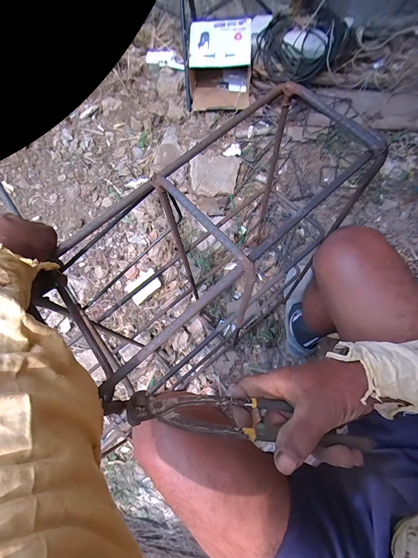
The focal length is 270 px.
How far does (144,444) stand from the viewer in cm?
30.0

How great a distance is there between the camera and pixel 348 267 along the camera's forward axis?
35.2 cm

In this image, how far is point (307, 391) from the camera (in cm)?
24.8

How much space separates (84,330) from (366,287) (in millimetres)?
335

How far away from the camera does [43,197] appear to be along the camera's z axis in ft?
3.119

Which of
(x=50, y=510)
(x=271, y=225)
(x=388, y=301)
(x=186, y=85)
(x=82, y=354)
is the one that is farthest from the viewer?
(x=186, y=85)

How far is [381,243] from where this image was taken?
1.145 feet

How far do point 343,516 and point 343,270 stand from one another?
1.004 ft

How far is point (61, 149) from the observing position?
1001 mm

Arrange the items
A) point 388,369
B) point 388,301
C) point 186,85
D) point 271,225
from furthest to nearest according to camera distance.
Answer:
point 186,85 → point 271,225 → point 388,301 → point 388,369

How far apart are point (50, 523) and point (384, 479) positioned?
0.392 m

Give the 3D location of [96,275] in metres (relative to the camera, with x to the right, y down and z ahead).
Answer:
(-0.355, -0.012, 0.863)

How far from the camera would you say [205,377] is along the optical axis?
75.6cm

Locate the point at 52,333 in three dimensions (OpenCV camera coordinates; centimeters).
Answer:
(-10.5, 3.7, 18.3)

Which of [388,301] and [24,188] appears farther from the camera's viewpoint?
[24,188]

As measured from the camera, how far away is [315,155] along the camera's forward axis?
3.124 ft

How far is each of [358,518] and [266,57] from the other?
52.86 inches

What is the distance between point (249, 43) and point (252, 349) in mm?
1019

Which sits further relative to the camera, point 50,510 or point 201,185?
point 201,185

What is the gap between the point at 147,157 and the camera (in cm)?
99.5

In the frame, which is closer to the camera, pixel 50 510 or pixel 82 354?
pixel 50 510

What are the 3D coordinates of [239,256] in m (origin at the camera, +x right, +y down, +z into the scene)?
(0.027, -0.020, 0.243)

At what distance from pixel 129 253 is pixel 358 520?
2.616ft
